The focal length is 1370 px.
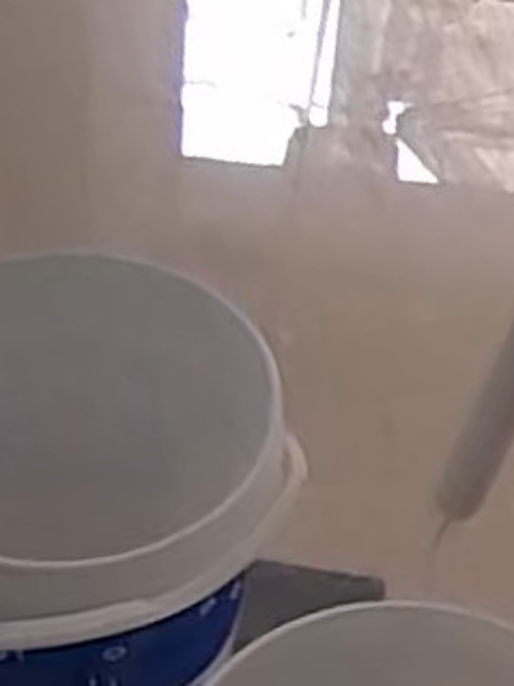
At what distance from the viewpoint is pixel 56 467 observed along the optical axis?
1135mm

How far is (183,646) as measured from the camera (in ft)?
3.203

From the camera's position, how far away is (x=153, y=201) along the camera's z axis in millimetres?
2030

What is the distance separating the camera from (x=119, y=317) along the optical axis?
1.037 meters

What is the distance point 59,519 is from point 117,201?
94.2cm

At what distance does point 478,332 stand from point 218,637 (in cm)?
119.2

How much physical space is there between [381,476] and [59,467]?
0.352m

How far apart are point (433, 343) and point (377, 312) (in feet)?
0.326

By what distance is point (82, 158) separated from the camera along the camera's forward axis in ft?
6.522

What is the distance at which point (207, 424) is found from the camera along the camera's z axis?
115.6 cm

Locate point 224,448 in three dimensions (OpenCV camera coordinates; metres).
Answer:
(-0.027, 0.089, 1.157)

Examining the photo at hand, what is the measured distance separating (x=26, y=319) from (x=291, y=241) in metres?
1.107

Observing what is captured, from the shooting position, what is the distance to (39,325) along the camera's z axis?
1021 millimetres

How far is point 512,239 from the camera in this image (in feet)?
7.079

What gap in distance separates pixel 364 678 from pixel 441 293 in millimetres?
1267

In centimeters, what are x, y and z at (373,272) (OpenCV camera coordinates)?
(18.0, -10.9, 211.5)

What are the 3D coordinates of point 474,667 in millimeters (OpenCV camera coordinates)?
(147, 220, 914)

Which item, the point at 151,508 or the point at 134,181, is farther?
the point at 134,181

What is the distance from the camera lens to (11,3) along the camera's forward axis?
6.558 ft
